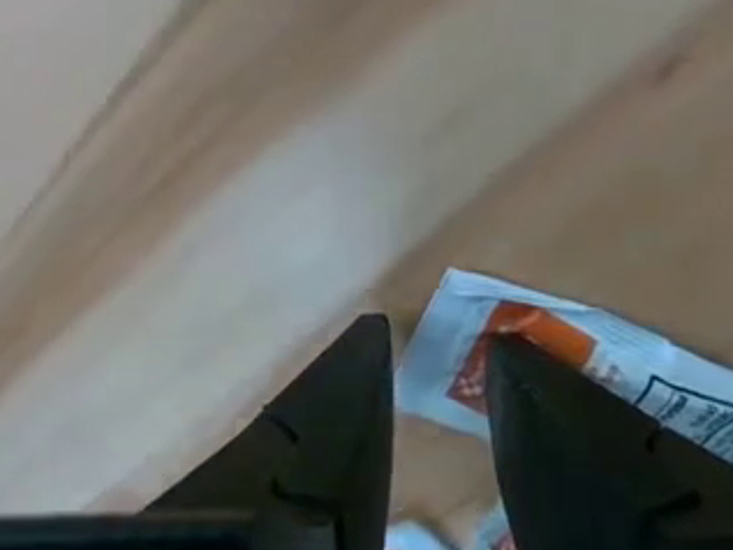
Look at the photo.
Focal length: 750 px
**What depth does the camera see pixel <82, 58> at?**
109 millimeters.

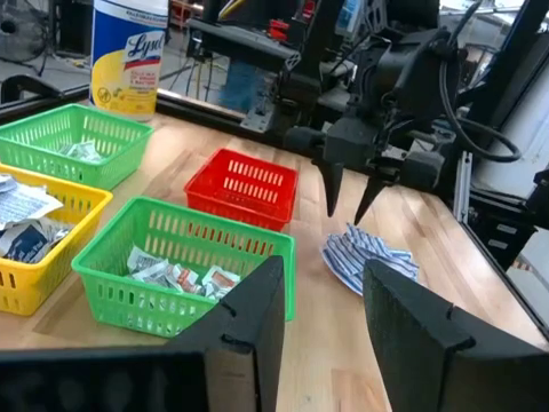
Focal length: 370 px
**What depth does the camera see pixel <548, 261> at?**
2055 millimeters.

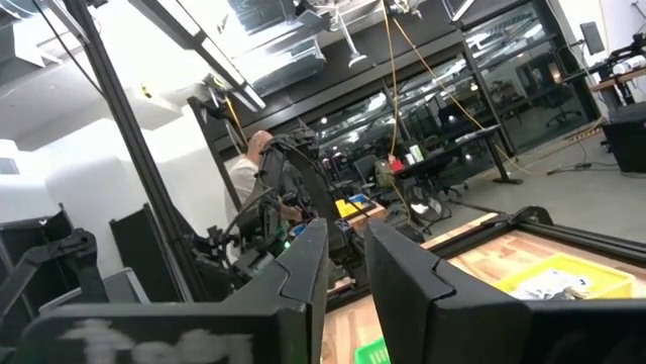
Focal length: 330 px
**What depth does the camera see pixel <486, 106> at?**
4580 millimeters.

